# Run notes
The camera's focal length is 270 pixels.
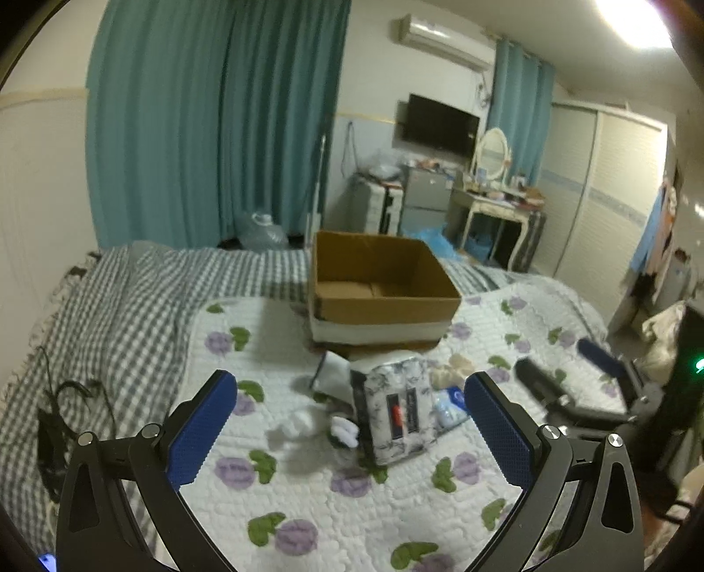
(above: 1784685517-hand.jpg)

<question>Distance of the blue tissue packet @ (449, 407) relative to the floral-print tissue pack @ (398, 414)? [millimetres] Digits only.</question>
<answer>92</answer>
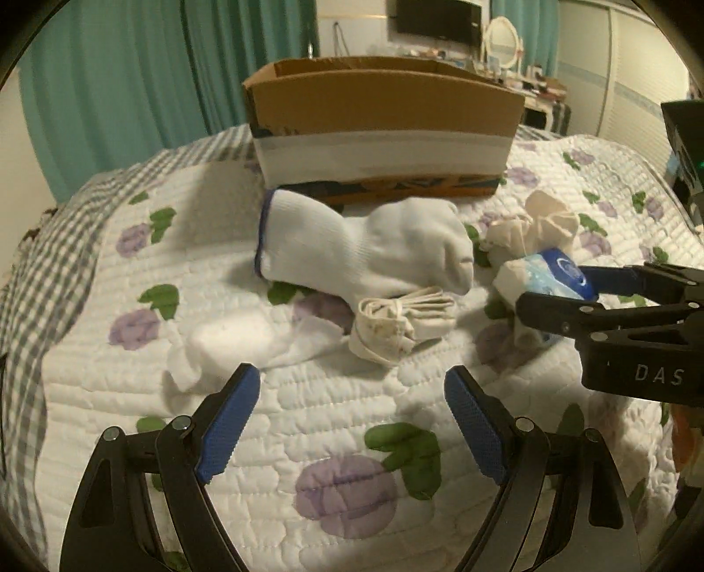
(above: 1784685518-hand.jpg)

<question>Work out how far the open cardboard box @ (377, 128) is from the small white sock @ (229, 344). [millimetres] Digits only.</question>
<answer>163</answer>
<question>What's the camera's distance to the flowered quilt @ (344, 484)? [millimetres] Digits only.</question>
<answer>100</answer>
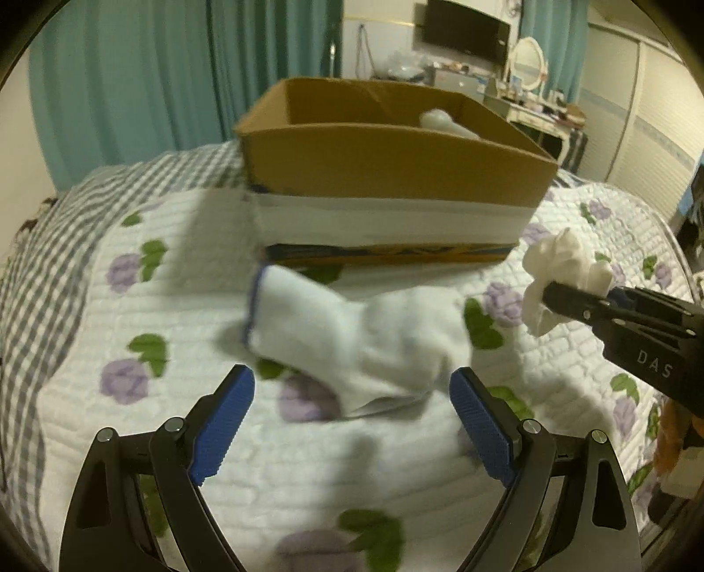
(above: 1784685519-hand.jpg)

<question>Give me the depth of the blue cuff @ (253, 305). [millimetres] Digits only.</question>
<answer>145</answer>
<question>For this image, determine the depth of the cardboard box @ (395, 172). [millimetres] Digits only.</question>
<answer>140</answer>
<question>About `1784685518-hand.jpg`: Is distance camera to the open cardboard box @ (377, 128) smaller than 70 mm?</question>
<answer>No.</answer>
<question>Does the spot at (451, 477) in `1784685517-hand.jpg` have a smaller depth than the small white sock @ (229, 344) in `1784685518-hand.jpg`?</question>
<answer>No.</answer>
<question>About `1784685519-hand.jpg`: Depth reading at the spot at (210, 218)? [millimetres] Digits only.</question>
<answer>221</answer>
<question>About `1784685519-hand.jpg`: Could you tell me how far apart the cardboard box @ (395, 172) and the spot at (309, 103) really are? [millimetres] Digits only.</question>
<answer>189</answer>
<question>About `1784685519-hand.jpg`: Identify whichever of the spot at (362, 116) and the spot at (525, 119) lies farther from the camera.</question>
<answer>spot at (525, 119)</answer>
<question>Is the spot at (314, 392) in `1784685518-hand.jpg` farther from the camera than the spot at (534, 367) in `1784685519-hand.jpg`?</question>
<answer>No.</answer>
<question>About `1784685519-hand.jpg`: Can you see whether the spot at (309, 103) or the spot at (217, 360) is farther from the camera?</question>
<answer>spot at (309, 103)</answer>
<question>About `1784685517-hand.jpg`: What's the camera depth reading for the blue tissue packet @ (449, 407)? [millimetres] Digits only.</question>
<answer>311</answer>
